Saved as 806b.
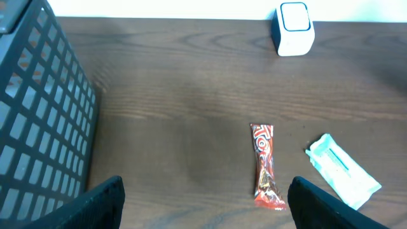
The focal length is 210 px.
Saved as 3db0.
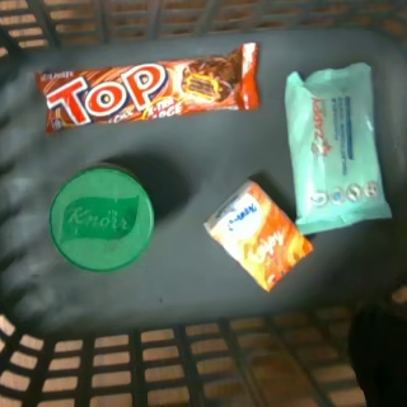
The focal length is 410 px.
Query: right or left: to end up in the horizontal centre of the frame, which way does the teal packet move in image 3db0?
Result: left
